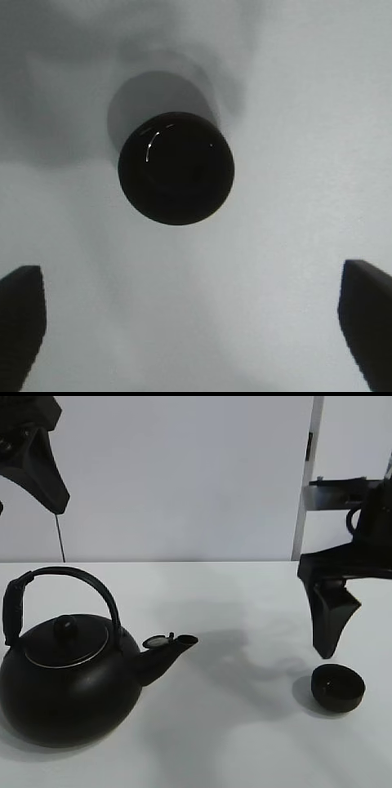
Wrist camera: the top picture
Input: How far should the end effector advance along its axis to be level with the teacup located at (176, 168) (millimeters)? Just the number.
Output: 87
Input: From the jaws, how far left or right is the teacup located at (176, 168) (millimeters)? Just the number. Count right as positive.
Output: -6
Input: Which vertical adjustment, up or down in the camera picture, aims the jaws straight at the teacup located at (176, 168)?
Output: up
